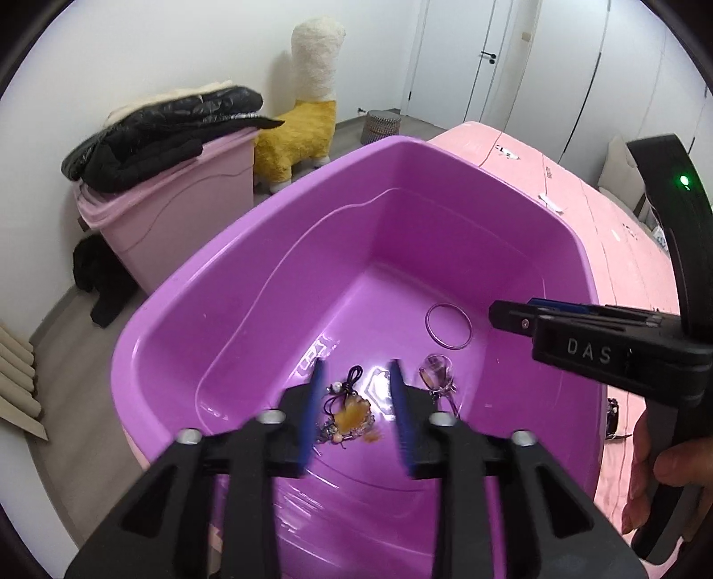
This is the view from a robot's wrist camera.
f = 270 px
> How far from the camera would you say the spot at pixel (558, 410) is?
approximately 14.7 cm
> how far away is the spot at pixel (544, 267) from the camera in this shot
approximately 26.5 cm
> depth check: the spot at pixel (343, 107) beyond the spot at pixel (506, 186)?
yes
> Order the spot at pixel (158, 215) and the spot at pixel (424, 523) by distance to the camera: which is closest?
the spot at pixel (424, 523)
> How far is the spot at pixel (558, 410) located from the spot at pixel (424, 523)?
approximately 16.0 cm
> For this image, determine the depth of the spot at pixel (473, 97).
approximately 195.7 cm
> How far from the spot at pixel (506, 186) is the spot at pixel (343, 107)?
approximately 218.6 cm
